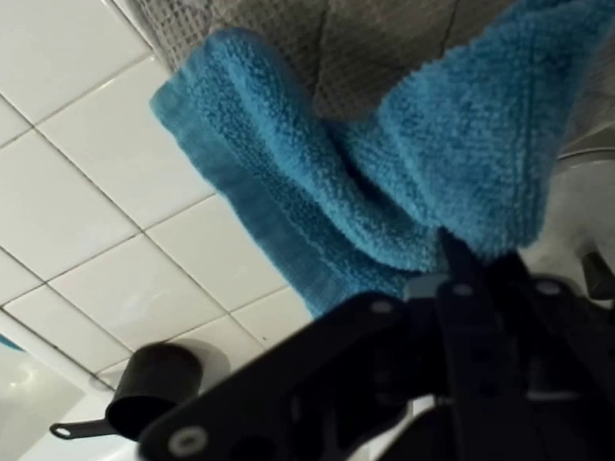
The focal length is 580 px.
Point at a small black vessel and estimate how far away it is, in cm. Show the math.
Location: (158, 382)
Endpoints: (81, 437), (194, 352)
Size in pixels = sqrt((194 - 81)^2 + (437 - 352)^2) = 141 px
Real size ≈ 12.7 cm
Depth = focal length * real size / size in pixels = 580 * 12.7 / 141 = 52.2 cm
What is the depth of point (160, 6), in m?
0.24
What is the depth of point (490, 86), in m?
0.15
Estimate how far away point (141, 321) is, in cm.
53.8
